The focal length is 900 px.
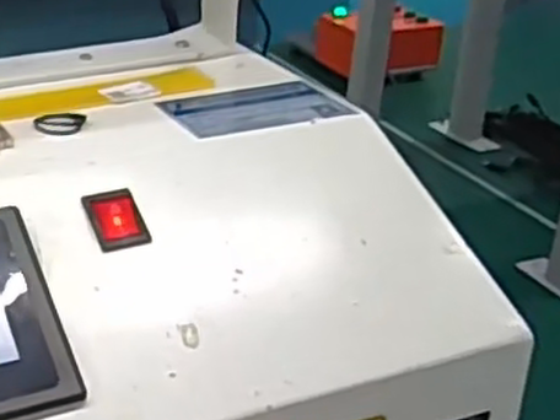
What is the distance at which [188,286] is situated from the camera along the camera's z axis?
16.37 inches

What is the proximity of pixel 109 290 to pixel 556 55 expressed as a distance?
92.1cm

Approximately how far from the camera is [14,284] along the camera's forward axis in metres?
0.38

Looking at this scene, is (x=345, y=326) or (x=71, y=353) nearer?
(x=71, y=353)

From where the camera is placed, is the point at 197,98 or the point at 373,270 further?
the point at 197,98

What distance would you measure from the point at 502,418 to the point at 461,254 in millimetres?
77

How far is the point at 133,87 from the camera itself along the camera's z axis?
52.5cm

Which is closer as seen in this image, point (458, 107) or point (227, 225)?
point (227, 225)

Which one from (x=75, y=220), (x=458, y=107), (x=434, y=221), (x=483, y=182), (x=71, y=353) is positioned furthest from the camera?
(x=458, y=107)

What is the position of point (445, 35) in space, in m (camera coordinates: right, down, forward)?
(0.225, -0.250, 1.352)

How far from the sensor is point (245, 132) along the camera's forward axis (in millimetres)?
488

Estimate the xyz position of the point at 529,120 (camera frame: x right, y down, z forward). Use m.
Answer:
(0.302, -0.116, 1.236)

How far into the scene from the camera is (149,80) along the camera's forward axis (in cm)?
53.6

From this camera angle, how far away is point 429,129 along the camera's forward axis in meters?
1.24

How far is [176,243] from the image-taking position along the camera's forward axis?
0.43 meters

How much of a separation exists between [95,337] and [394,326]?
13.5 centimetres

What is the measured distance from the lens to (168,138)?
0.47m

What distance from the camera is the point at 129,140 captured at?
0.47 m

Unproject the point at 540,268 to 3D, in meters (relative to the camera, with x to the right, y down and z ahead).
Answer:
(0.235, 0.051, 0.942)

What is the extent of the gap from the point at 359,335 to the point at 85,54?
0.26 m

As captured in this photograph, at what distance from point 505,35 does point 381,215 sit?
84.0 centimetres

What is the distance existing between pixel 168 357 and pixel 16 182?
11.0 centimetres

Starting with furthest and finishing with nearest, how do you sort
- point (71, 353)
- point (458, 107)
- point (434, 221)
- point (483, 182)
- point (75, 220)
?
point (458, 107)
point (483, 182)
point (434, 221)
point (75, 220)
point (71, 353)
